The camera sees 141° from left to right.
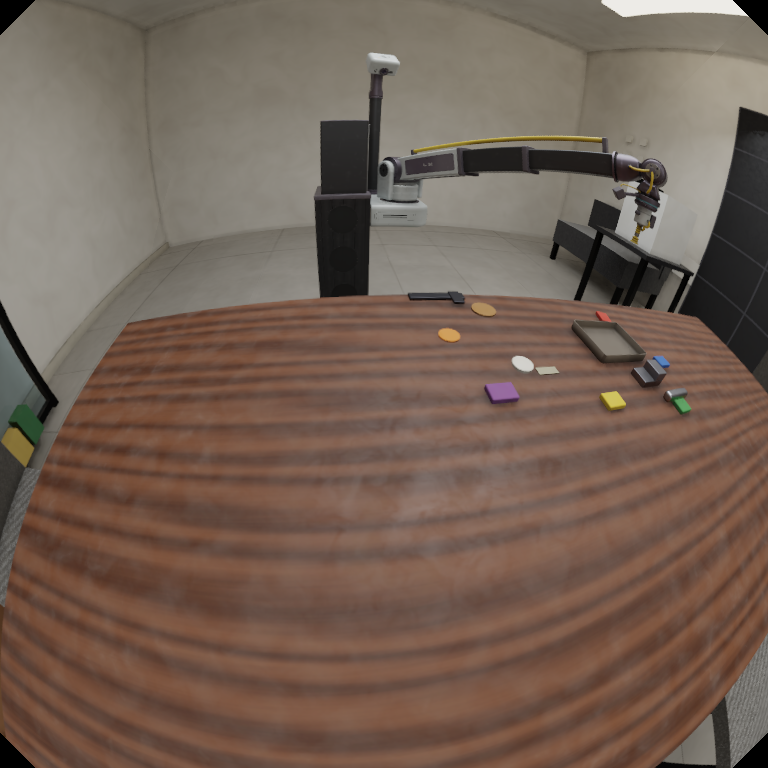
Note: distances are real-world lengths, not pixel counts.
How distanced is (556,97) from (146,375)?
17.640ft

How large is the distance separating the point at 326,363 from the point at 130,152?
4231mm

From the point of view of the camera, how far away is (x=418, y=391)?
0.494m

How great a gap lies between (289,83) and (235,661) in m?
4.480

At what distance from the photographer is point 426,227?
3854 millimetres

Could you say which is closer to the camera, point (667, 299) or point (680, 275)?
point (680, 275)

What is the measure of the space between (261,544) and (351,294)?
109.7 cm

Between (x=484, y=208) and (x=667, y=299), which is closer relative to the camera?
(x=667, y=299)

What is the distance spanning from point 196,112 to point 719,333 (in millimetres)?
6271

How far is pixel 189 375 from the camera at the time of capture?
49.7cm

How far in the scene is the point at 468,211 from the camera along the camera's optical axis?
3.867 meters

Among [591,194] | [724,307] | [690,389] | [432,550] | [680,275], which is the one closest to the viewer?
[432,550]

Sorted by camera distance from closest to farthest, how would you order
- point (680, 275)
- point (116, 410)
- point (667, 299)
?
point (116, 410) < point (680, 275) < point (667, 299)

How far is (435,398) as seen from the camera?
0.484 m

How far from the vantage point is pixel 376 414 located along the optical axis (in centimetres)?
45.6

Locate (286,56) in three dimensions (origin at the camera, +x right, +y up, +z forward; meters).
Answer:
(-1.137, 3.819, 2.061)

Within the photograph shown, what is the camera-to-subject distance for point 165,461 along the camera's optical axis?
36.6 cm

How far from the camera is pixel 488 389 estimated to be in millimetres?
488

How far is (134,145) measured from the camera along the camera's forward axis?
208.7 centimetres

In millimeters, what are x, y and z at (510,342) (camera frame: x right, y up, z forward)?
(263, 86, 609)

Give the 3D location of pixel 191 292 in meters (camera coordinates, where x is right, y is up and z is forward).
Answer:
(-1.722, 0.818, 2.348)

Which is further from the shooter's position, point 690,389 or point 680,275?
point 680,275

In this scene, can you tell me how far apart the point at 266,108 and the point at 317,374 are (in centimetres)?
405.4
